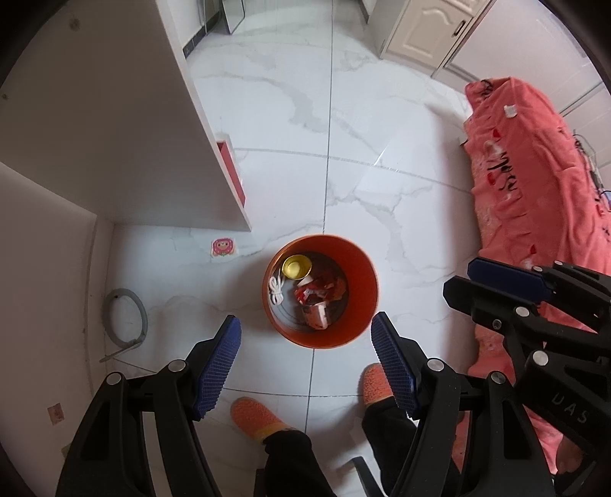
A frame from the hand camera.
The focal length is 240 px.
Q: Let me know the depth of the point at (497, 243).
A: 61 centimeters
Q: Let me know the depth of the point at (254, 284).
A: 67 centimeters
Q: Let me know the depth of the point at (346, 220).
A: 72 centimeters
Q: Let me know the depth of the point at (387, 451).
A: 40 centimeters
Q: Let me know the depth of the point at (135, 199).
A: 43 centimeters
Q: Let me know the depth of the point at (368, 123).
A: 79 centimeters
